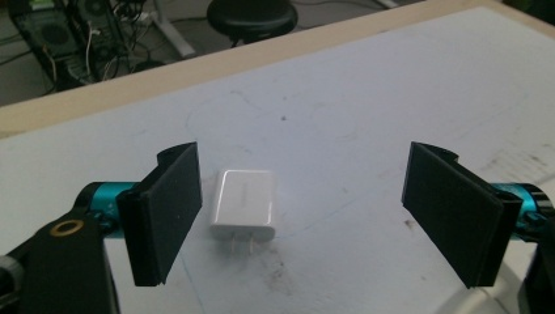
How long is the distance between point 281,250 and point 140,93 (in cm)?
23.6

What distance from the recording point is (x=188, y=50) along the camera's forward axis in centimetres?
143.8

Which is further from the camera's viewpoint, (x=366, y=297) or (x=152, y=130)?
(x=152, y=130)

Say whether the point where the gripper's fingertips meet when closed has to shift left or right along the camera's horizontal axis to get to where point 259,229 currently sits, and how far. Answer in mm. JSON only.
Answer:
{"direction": "left", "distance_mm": 22}

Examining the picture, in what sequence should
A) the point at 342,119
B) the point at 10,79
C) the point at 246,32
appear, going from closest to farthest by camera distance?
the point at 342,119 → the point at 246,32 → the point at 10,79

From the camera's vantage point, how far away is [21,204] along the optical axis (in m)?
0.218

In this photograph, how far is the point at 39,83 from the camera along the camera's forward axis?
4.125 ft

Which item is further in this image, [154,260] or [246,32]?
[246,32]

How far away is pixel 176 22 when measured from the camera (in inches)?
65.57

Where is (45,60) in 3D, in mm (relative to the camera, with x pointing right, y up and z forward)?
(-905, 375, 1096)

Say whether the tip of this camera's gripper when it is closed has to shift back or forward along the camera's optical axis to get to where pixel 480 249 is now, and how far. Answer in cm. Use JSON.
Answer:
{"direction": "back", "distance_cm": 4.3}

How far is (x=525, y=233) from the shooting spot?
7.1 centimetres

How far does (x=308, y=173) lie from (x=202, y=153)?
99 mm

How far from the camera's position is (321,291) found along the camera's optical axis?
0.645 ft

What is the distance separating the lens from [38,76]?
127.9 centimetres

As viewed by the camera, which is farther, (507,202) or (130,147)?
(130,147)

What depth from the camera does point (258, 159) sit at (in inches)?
10.45

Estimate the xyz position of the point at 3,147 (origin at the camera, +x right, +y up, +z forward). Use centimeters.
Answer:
(-24.3, 0.9, 25.0)

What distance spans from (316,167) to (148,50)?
59.38 inches

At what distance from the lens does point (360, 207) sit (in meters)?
0.242

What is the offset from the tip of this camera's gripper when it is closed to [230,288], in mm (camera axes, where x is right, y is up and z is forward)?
(-42, -82, 79)

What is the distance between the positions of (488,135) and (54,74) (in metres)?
1.401

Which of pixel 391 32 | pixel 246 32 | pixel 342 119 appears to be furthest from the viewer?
pixel 246 32

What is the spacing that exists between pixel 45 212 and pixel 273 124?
206 millimetres

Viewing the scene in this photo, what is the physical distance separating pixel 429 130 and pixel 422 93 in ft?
0.215

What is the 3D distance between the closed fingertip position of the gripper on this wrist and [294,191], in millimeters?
135

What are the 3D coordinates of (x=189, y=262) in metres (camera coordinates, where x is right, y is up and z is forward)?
(-0.063, -0.075, 0.201)
